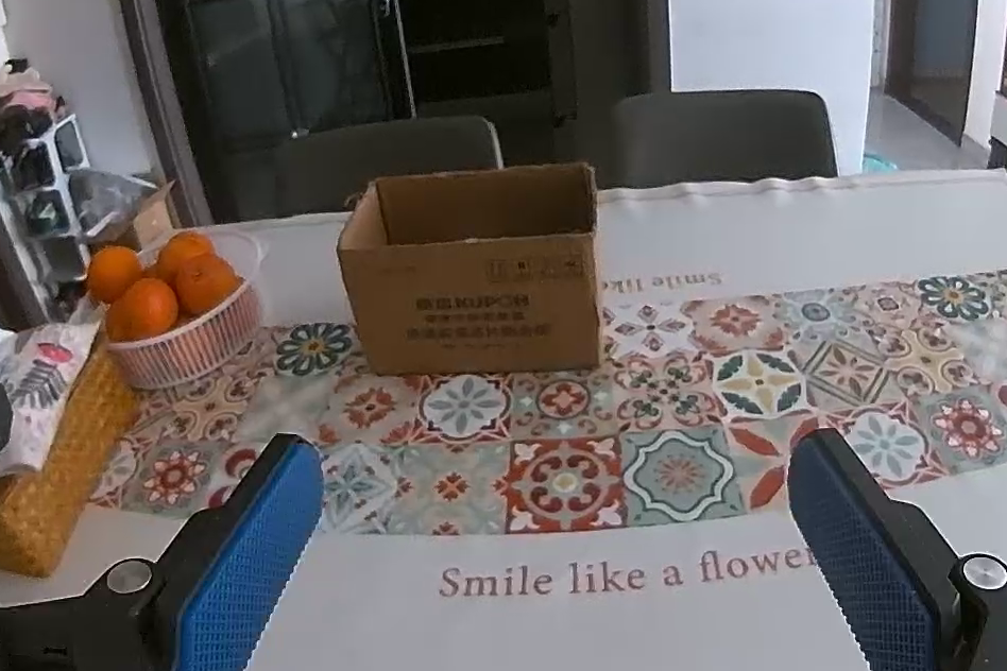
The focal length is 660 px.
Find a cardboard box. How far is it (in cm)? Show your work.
Position in the image: (463, 272)
Endpoints: (343, 275), (594, 265)
Size in the image = √((594 - 343)² + (275 - 265)²) = 251 px
Actual size ≈ 22.7 cm
Depth = focal length · actual size / size in the image = 660 · 22.7 / 251 = 59.7 cm
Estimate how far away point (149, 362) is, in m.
0.61
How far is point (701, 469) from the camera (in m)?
0.51
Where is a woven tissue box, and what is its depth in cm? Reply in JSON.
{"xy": [38, 521], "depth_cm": 41.1}
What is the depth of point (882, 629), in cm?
7.4
